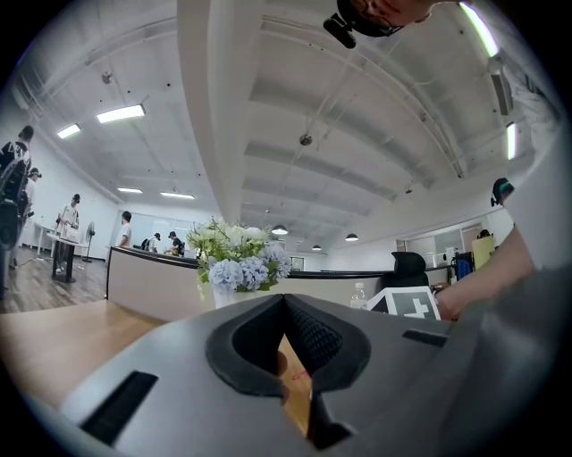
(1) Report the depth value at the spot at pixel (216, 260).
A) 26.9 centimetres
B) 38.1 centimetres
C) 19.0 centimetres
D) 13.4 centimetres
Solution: C
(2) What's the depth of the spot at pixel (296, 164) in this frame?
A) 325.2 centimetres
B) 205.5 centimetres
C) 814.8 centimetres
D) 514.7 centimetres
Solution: A
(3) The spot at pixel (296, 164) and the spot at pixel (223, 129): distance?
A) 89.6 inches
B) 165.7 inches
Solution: A
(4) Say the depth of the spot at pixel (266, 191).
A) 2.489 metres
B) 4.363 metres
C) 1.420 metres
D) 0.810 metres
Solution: B
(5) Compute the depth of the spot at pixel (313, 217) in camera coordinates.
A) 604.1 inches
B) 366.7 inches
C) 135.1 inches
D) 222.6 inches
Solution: D
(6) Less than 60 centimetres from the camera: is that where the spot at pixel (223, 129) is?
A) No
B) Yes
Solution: A
